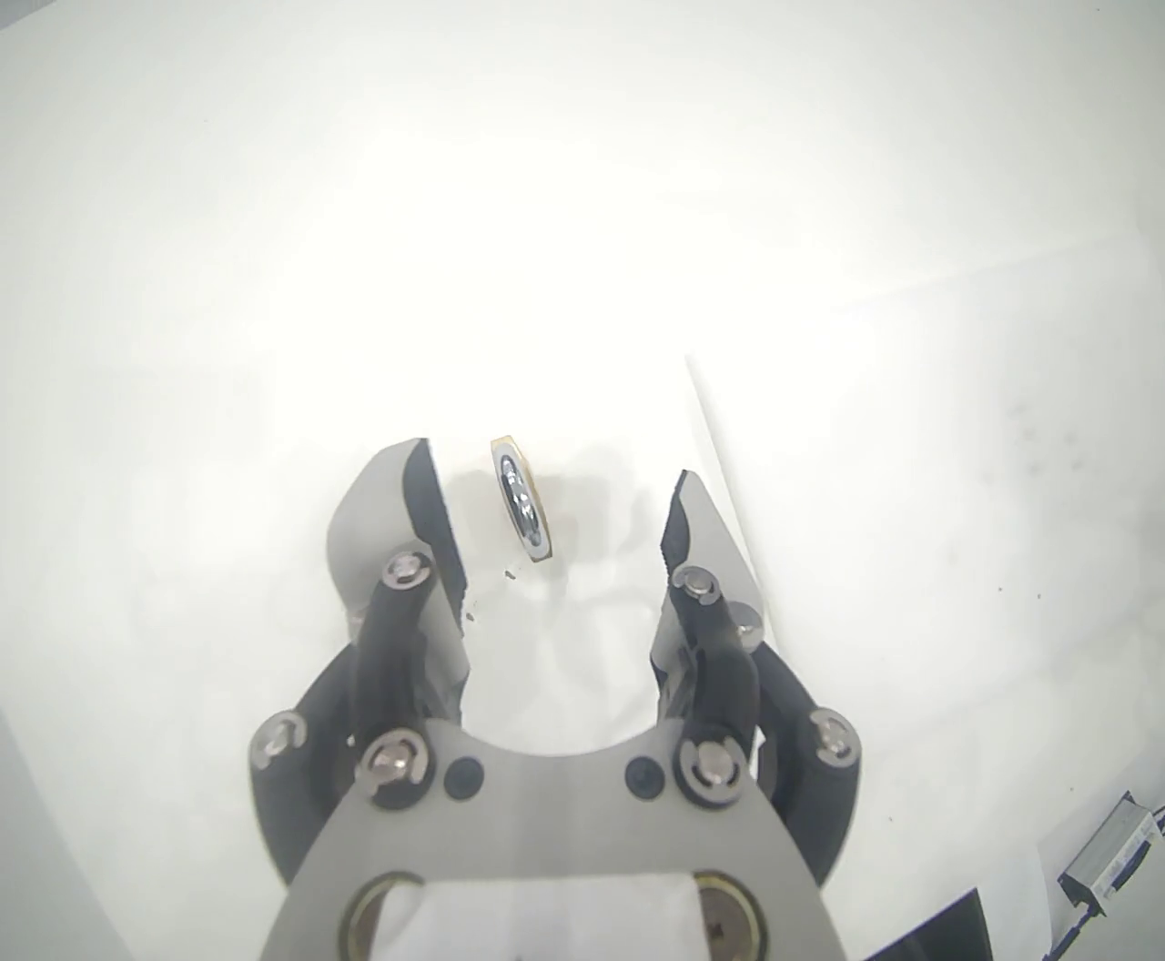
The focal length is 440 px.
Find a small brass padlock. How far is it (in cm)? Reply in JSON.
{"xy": [521, 497], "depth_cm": 12.2}
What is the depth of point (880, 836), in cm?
19.3
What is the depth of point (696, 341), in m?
0.190
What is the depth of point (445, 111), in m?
0.184
